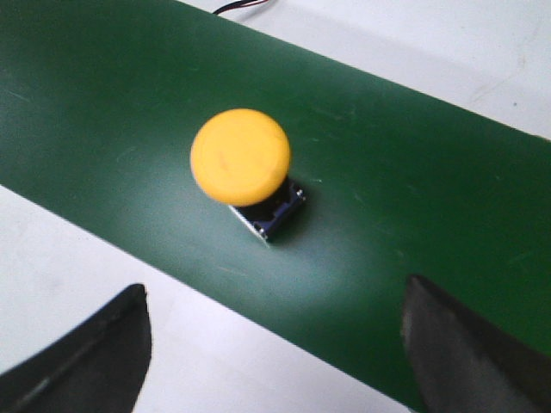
### How far are the tips of the gripper jaws from the yellow button at [239, 159]?
5.3 centimetres, roughly.

